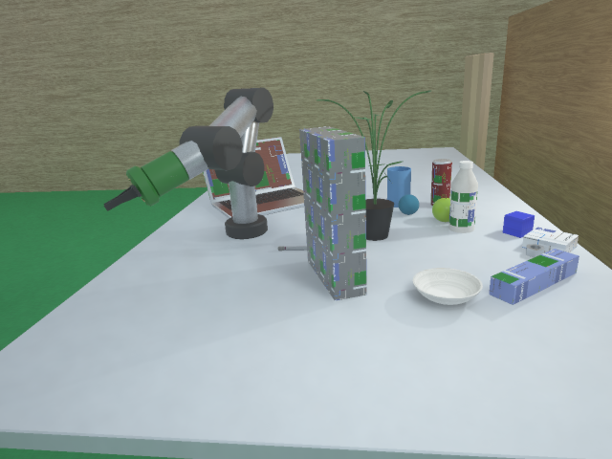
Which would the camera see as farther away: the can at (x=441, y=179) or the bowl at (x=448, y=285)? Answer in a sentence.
Seen from the camera, of the can at (x=441, y=179) and the bowl at (x=448, y=285) the further one is the can.
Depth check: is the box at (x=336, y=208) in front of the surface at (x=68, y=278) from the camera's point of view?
yep
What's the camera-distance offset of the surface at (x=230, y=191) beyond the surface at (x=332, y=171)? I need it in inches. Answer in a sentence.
The depth of the surface at (x=230, y=191) minus the depth of the surface at (x=332, y=171) comes out to 15.3 inches.
